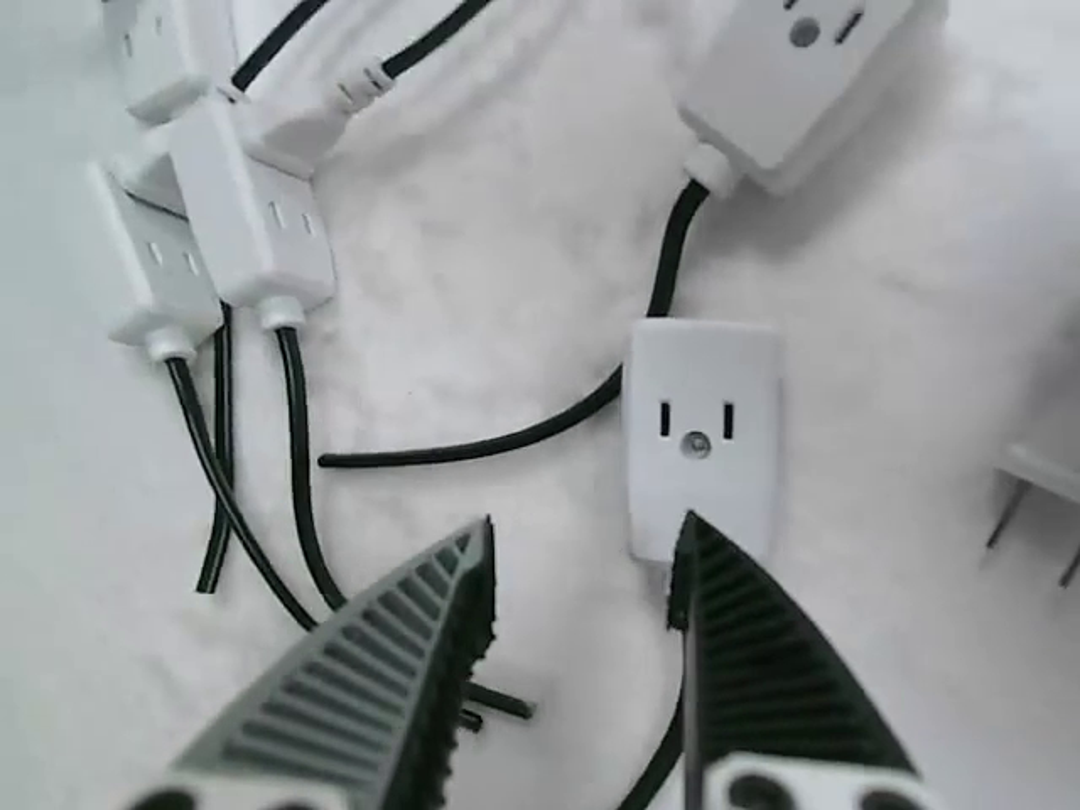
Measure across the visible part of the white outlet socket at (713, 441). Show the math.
True size ≈ 2.9 cm
Edges: (626, 440), (779, 443)
Size in the image = √((779 − 626)² + (443 − 440)²) = 153 px
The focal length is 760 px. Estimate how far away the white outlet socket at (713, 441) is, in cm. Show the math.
Depth = focal length × true size / size in the image = 760 × 2.9 / 153 = 14.4 cm
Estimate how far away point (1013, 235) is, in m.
0.146
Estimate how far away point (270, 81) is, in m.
0.215
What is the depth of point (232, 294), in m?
0.183
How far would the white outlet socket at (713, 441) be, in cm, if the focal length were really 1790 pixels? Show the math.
Depth = focal length × true size / size in the image = 1790 × 2.9 / 153 = 33.9 cm
